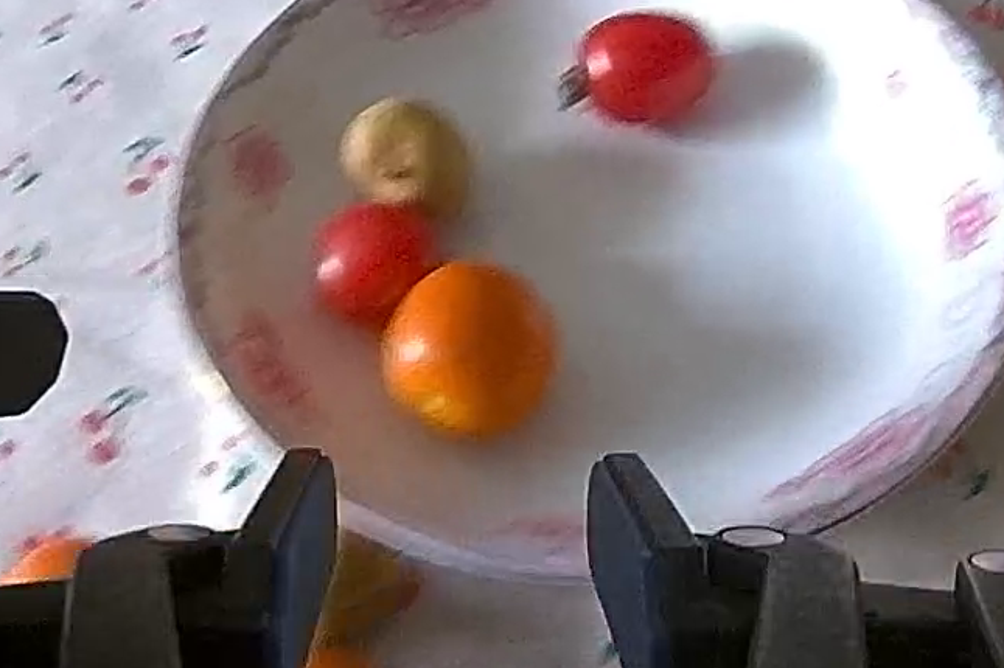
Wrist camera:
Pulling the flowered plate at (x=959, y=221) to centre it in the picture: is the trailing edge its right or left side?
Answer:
right
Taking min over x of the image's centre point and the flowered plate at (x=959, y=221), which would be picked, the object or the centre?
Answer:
the centre
